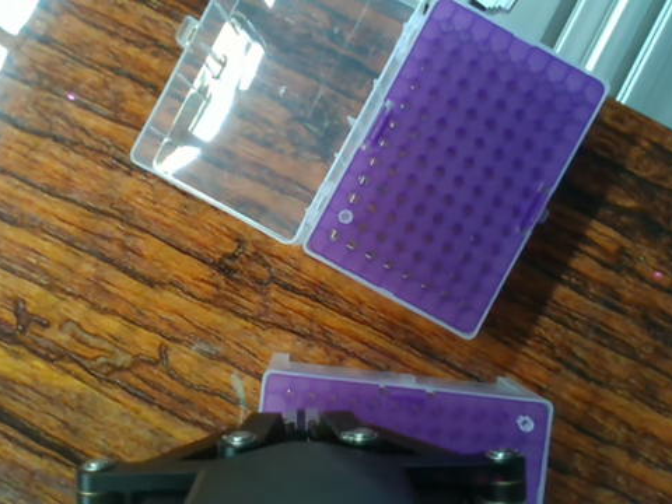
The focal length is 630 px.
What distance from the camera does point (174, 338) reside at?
0.305m

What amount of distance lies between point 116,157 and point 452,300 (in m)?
0.171

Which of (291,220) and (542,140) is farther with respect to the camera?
(291,220)

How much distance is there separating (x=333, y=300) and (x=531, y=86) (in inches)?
5.15

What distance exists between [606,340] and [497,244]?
0.093m

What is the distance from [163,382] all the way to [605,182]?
0.236m

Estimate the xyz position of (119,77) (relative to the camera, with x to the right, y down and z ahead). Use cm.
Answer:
(-10.4, -8.4, 30.0)

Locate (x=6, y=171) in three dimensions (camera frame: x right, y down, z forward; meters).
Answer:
(-0.158, -0.039, 0.298)

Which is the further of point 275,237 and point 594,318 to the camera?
point 594,318

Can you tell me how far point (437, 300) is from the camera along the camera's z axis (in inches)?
10.50

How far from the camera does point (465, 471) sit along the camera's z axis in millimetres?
121

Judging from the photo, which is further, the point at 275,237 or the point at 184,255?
the point at 184,255

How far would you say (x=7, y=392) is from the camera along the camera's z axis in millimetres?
301

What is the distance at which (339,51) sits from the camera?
305mm

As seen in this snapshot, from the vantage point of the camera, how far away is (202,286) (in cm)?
30.5

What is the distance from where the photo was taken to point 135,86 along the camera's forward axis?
300mm

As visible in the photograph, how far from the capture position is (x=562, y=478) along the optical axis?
12.46 inches

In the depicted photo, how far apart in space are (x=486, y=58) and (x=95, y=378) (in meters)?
0.231

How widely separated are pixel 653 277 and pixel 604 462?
0.307 ft

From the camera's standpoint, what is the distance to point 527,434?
0.275 meters

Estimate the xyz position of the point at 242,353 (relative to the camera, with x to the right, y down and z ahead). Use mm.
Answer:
(-45, 49, 307)
